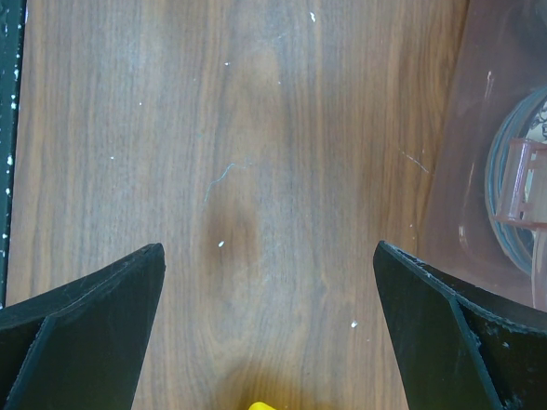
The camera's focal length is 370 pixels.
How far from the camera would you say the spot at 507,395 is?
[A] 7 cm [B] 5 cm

A

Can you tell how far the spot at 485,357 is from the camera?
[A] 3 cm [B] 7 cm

B

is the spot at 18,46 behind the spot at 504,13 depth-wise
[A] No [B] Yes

A

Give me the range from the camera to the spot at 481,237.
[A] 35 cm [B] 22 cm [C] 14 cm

A

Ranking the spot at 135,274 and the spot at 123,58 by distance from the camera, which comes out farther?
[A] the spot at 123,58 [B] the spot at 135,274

A

